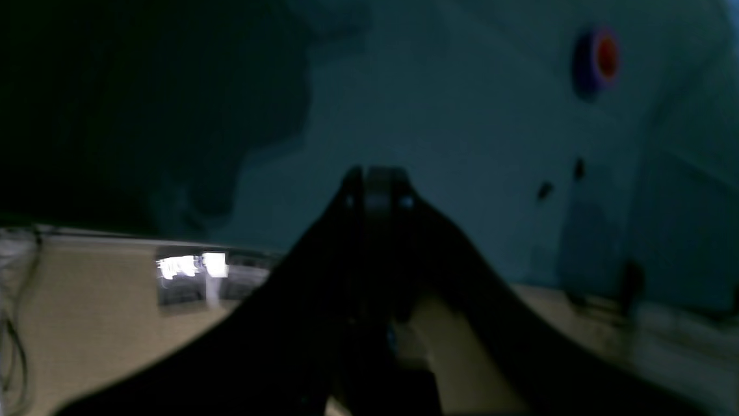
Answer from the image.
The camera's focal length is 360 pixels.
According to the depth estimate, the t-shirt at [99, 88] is 14.1 cm from the camera.
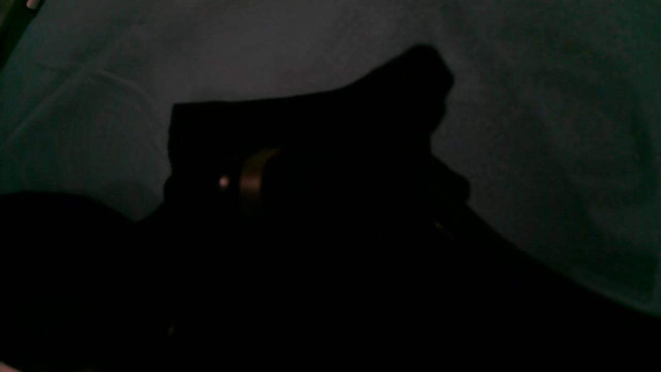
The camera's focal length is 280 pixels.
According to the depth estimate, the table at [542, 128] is 9.1 cm from the camera.
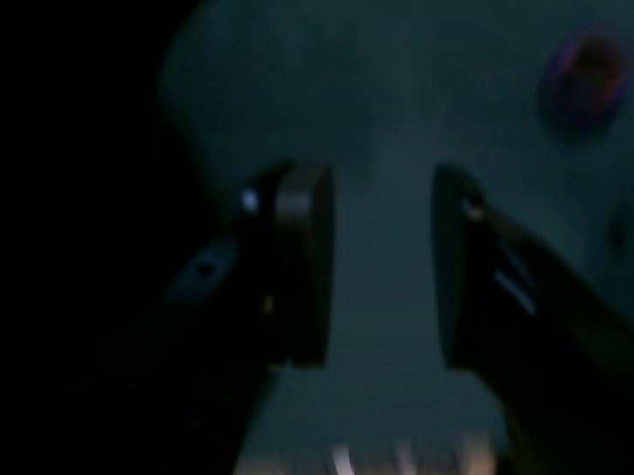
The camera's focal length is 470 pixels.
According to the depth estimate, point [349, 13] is 29.1 cm from the camera.
